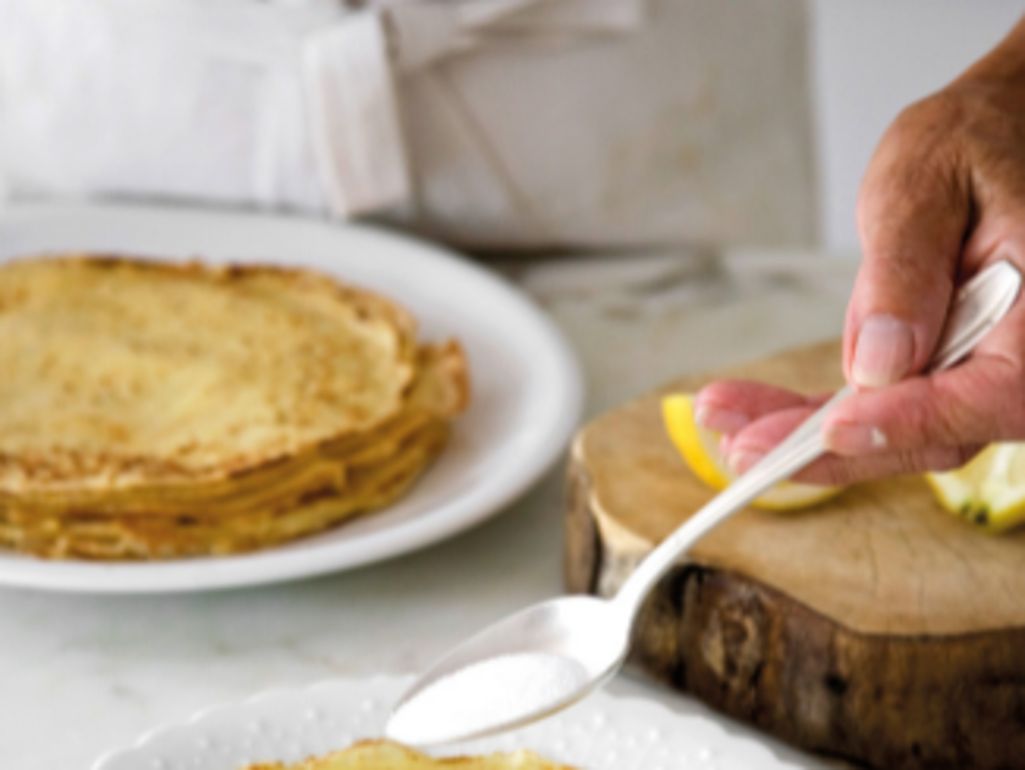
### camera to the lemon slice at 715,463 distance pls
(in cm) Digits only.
82.2

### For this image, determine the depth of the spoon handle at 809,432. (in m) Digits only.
0.746

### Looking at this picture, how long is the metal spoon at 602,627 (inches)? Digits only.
8.1

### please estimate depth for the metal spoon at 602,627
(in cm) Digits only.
74.8

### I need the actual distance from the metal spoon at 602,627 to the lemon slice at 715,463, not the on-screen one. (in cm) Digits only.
9.5

